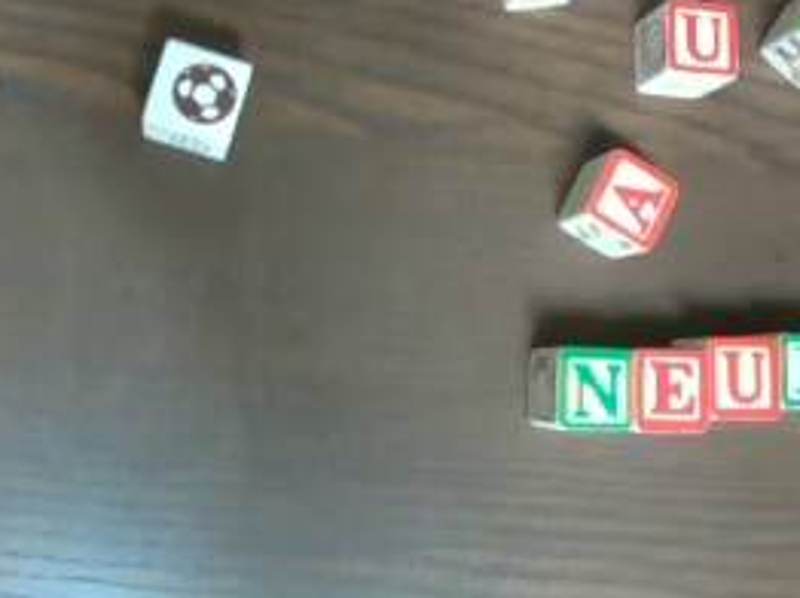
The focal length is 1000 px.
Prompt: How wide is the red-faced cube near (691,28), so I know how far to open the claw?
(A) 3.9 cm
(B) 2.1 cm
Response: (A) 3.9 cm

Prompt: please estimate depth for the red-faced cube near (691,28)
(A) 38.9 cm
(B) 73.2 cm
Response: (A) 38.9 cm

